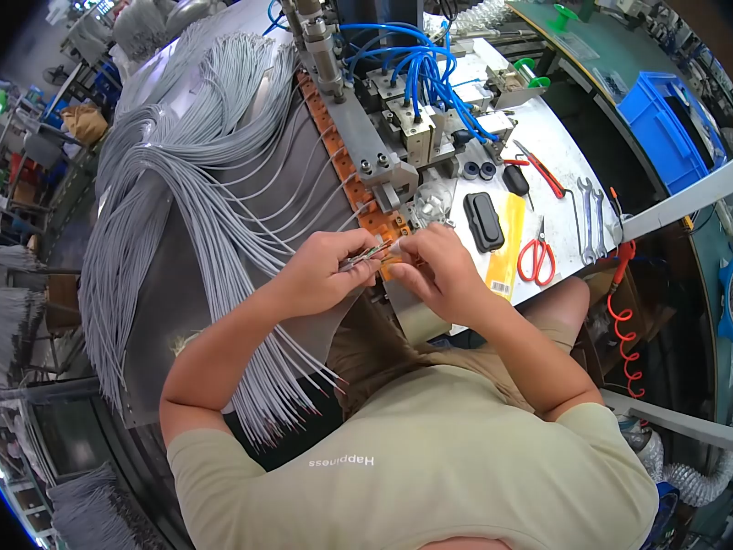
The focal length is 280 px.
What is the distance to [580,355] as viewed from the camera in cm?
73.6

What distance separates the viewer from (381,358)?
1.778ft

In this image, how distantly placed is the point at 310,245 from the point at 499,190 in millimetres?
394

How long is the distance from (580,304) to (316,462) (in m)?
0.64

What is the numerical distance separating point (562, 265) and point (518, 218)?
0.13 metres

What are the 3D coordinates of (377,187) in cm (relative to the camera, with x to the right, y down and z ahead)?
(1.4, -10.8, 33.8)

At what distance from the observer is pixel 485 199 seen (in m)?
0.45

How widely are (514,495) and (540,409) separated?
0.646 feet

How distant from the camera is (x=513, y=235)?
1.519ft

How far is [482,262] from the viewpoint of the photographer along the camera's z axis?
1.506 feet

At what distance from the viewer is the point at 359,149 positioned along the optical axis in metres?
0.30

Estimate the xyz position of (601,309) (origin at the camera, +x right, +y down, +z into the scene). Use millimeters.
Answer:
(916, 133, 812)

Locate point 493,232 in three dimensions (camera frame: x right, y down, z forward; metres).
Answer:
(0.216, -0.073, 0.442)

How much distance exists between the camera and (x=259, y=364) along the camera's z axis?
0.35m

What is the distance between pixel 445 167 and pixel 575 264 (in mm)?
322

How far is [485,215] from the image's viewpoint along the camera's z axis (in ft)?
1.47

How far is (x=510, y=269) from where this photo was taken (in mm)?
456

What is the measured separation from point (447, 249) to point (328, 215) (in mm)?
184
